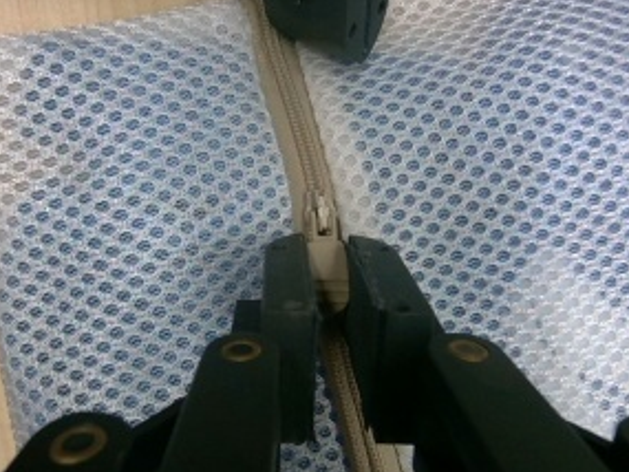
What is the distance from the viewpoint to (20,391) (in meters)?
0.089

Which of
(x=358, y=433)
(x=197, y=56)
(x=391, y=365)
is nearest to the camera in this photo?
(x=391, y=365)

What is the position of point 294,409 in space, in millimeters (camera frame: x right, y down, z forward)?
(-3, 25, 69)

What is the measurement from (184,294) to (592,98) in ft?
0.364

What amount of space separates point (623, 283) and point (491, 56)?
66mm

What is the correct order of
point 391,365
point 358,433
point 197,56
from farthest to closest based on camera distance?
point 197,56
point 358,433
point 391,365

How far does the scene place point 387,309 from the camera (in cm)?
6.8

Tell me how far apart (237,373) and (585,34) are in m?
0.126

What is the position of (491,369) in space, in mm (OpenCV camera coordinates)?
(22, 17, 62)

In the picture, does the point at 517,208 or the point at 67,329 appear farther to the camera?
the point at 517,208

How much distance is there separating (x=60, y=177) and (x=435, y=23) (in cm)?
10.0

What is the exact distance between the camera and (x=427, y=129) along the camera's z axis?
119mm

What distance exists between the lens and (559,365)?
0.381ft

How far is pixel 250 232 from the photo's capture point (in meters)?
0.098

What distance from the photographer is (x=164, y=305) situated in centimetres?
9.5

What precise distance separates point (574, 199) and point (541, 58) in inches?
1.44

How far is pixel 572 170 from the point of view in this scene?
124 mm

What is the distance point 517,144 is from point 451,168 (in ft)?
0.059

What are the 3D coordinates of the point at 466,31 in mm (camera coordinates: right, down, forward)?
(39, -52, 127)

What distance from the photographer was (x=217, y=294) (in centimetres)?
9.6

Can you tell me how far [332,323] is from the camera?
96 mm

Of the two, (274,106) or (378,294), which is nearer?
(378,294)
